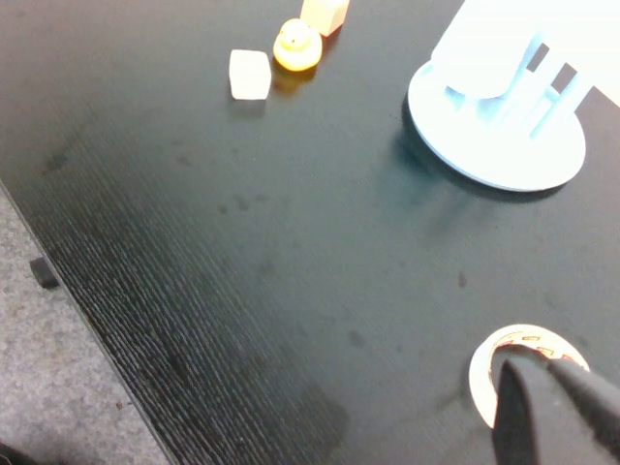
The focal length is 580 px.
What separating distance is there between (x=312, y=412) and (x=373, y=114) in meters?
0.313

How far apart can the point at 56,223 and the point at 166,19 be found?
10.47 inches

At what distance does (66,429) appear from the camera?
0.998 metres

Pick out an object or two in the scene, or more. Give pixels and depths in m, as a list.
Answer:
- tape roll [486,358]: 0.439 m

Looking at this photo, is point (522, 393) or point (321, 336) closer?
point (522, 393)

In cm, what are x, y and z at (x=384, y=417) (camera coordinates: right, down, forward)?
(5.8, 12.6, 41.8)

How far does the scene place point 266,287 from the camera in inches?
18.01

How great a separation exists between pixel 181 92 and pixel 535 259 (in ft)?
1.180

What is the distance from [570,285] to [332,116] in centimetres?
26.8

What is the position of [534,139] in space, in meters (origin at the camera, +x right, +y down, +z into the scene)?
(0.240, -0.103, 0.610)

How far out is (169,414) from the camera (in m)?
0.391

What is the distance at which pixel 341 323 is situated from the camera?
453 mm

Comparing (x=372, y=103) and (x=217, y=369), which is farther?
(x=372, y=103)

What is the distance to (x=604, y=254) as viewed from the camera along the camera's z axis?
550 mm

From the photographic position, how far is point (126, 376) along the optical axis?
15.71 inches

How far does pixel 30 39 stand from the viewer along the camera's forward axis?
0.552 metres

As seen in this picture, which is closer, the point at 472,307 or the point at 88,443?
the point at 472,307

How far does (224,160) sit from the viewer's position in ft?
1.705
